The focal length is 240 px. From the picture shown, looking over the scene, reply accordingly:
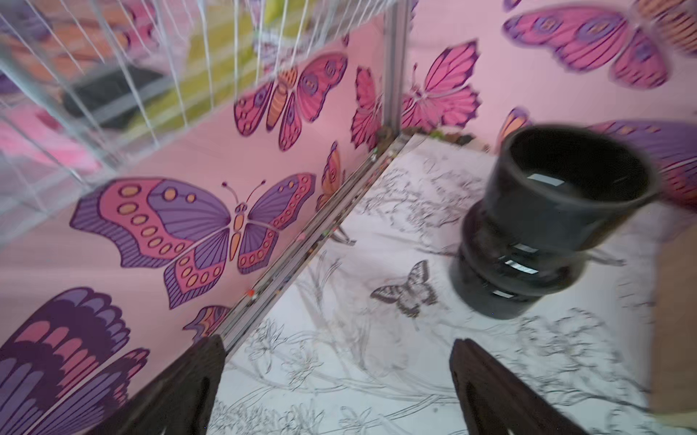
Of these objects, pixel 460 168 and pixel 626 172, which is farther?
pixel 460 168

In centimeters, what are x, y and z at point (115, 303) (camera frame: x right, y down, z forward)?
(-22.4, 8.5, 24.6)

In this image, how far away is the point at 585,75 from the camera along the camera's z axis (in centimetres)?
34.4

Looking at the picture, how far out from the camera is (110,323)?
0.819 ft

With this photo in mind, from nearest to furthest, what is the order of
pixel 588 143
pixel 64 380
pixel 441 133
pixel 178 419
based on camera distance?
pixel 178 419 < pixel 588 143 < pixel 64 380 < pixel 441 133

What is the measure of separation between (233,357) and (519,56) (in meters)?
0.57

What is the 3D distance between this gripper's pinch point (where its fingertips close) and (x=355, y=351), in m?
0.20

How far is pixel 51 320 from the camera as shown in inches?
8.24

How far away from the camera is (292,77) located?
0.31 metres

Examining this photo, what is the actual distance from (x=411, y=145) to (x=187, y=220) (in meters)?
0.41

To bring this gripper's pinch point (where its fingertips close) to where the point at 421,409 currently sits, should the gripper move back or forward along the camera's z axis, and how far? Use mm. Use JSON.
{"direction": "forward", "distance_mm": 141}

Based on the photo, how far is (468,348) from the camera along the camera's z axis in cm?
8.5

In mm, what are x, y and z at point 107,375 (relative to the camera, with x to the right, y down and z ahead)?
(-250, 165, 265)

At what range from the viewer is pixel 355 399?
0.813 feet

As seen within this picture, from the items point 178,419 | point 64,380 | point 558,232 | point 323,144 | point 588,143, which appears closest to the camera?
point 178,419

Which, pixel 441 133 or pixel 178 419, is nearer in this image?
pixel 178 419

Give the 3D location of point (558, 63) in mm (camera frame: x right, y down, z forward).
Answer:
(323, -205, 355)

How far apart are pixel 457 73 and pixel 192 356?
21.01 inches

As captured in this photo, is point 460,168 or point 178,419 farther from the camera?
point 460,168

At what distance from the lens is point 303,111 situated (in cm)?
35.0

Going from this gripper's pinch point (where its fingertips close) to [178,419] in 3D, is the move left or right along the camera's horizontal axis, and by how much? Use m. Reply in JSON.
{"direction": "left", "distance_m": 0.050}

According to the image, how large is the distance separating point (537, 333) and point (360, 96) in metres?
0.41

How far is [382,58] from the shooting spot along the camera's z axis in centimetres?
46.6

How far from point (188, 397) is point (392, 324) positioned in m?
0.25

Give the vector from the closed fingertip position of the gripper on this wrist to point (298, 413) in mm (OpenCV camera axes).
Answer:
(-40, 140, 152)

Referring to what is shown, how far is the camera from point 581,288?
0.941ft

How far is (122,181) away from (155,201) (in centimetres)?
3.3
